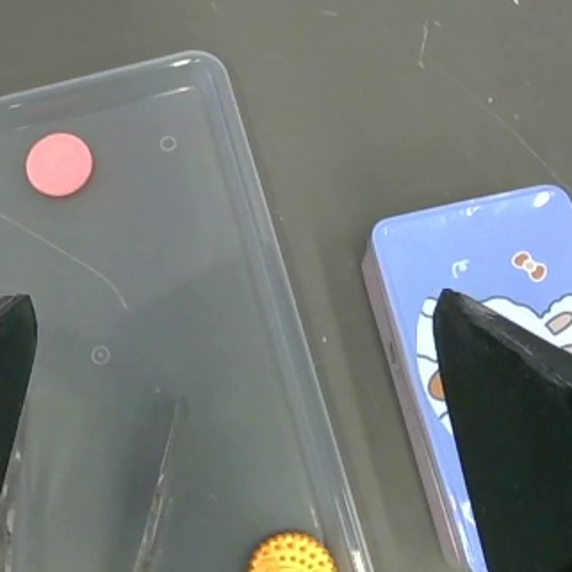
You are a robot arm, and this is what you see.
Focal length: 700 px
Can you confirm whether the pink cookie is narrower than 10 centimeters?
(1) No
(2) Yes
(2) Yes
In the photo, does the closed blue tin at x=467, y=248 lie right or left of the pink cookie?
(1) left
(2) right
(2) right
